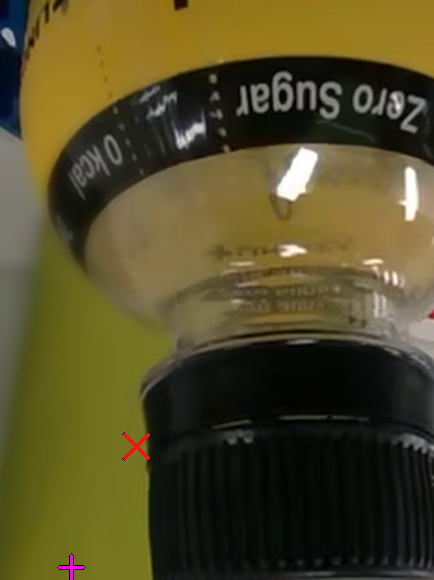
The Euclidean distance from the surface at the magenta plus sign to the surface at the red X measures 42 mm.
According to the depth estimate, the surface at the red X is 233 mm from the camera.
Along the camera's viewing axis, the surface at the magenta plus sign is 218 mm out.
